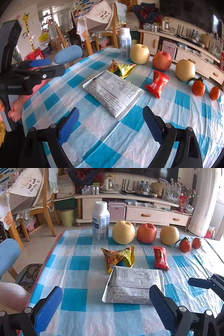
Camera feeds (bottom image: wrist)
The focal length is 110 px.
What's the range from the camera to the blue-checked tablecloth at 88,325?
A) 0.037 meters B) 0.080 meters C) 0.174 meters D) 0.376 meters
C

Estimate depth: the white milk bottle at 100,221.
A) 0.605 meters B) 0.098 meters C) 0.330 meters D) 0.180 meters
C

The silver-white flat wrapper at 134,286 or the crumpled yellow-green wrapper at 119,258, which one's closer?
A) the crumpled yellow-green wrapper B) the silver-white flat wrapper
B

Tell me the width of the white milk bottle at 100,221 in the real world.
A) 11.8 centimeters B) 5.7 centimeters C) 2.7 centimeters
B

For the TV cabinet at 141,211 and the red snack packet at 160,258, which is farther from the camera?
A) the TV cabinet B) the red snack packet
A

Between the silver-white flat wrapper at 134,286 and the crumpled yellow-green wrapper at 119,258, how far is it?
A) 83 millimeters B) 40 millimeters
A

